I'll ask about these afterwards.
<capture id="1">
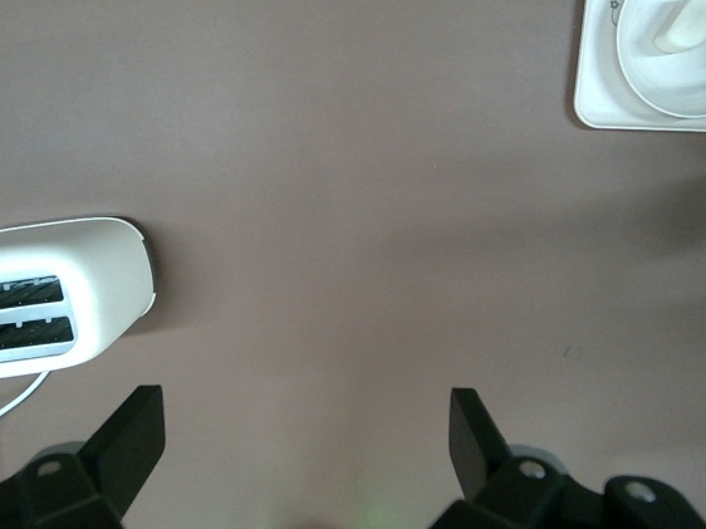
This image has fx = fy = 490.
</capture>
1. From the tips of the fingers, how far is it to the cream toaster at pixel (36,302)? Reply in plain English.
Straight-line range from the fingertips to the cream toaster at pixel (36,302): 43.8 cm.
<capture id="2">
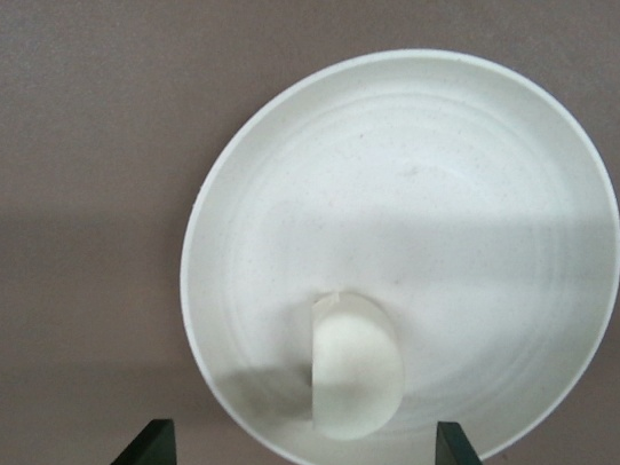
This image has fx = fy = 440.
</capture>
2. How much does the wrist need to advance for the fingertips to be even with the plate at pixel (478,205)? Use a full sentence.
The forward distance from the fingertips along the gripper's axis to the plate at pixel (478,205) is 5.2 cm.
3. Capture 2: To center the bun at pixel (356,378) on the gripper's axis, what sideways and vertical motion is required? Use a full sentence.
The planar move that aligns the end effector with the bun at pixel (356,378) is 2.0 cm right and 1.7 cm up.
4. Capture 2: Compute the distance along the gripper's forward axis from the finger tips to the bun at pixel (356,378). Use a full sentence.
Ignoring sideways offset, the bun at pixel (356,378) is ahead of the fingertips along the approach axis by 2.9 cm.
